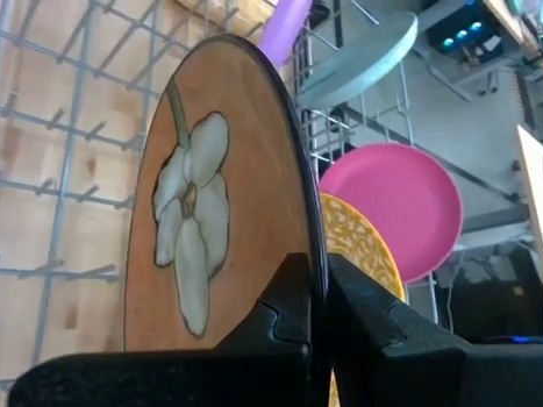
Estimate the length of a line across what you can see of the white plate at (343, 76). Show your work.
Actual span ≈ 17.2 cm
Edges: (301, 104), (416, 26)
Span in pixels = √((416 − 301)² + (104 − 26)²) = 139 px
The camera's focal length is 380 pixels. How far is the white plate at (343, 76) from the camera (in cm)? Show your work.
Depth = focal length × actual span / span in pixels = 380 × 17.2 / 139 = 47.0 cm
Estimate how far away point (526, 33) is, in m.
2.54
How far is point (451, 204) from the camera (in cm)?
49.0
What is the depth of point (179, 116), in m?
0.18
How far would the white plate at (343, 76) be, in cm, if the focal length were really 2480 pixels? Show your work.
Depth = focal length × actual span / span in pixels = 2480 × 17.2 / 139 = 306.9 cm
